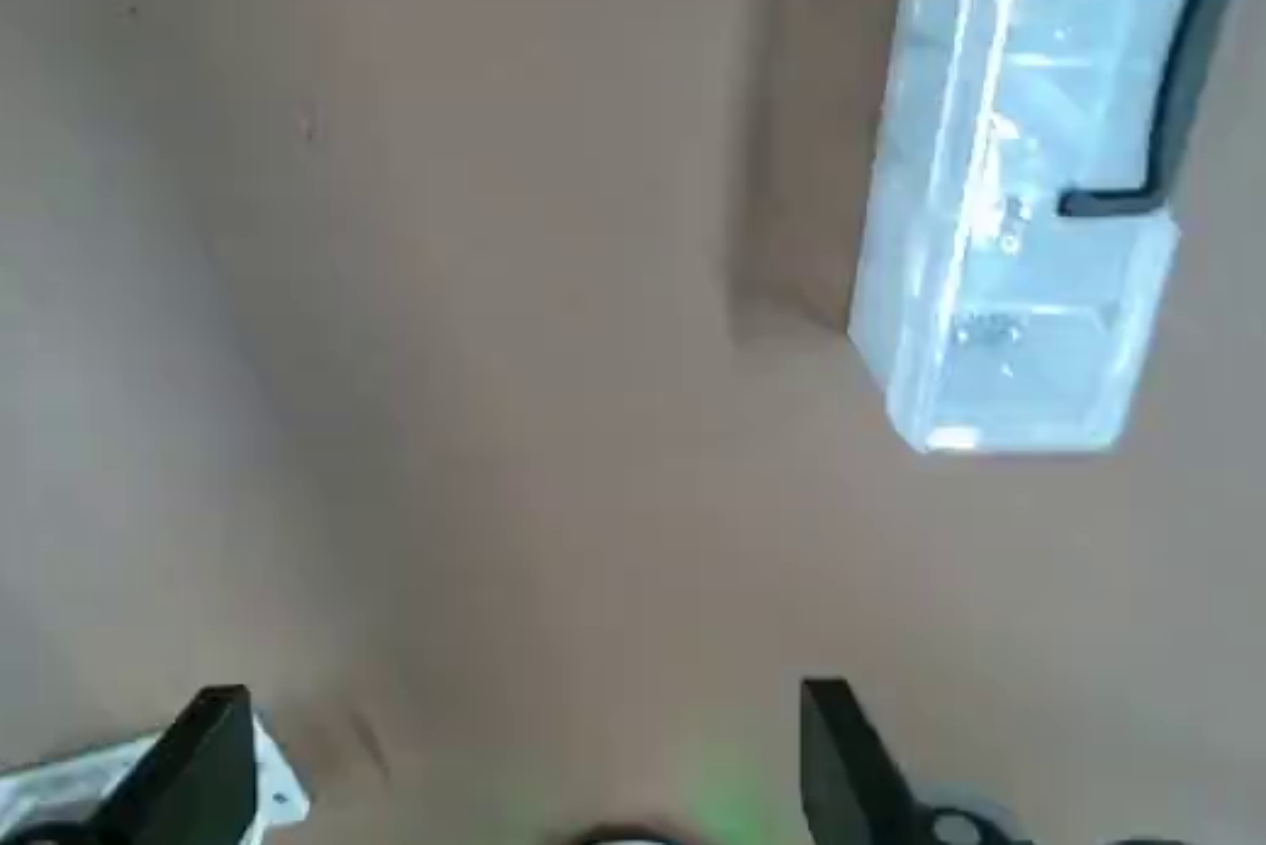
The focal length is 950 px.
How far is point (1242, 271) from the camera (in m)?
0.542
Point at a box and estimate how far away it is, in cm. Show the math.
Location: (1050, 132)
Opposite edges: (890, 71), (1195, 122)
Size in the image = sqrt((1195 - 890)^2 + (122 - 71)^2) = 309 px
Physical size ≈ 13.9 cm
Distance from the camera = focal length * physical size / size in the image = 950 * 13.9 / 309 = 42.7 cm
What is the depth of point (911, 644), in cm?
64.3
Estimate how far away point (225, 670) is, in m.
0.633
